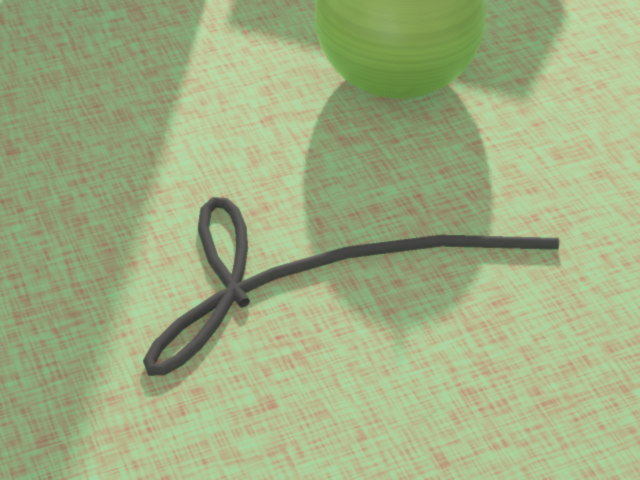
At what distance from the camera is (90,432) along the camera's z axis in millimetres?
505

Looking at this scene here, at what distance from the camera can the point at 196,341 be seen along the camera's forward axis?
530 mm

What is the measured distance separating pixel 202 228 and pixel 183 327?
0.05 m

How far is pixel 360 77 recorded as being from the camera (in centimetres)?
61.7

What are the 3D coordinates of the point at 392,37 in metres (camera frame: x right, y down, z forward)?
(0.029, -0.081, 0.598)

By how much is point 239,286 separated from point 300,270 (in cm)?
2.5

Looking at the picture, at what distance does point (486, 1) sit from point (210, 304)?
0.775 feet

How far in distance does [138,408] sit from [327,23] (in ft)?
0.62

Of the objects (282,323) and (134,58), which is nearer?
(282,323)

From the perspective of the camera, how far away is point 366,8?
1.964ft

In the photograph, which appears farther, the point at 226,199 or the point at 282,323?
the point at 226,199

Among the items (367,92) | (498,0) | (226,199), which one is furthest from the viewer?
(498,0)

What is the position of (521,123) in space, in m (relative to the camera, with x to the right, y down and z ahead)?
(0.085, -0.049, 0.632)

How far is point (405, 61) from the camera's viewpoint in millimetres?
604

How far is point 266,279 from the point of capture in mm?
556

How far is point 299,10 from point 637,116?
0.535ft

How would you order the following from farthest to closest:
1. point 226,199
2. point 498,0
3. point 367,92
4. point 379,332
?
point 498,0 > point 367,92 > point 226,199 > point 379,332

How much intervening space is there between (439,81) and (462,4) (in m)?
0.03

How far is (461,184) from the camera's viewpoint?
23.71 inches

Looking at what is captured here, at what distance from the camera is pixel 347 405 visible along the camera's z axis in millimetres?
516

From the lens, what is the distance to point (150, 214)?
0.59 m

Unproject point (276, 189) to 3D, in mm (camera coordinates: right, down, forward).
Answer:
(-17, -20, 598)

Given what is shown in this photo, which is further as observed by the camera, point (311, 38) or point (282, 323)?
point (311, 38)
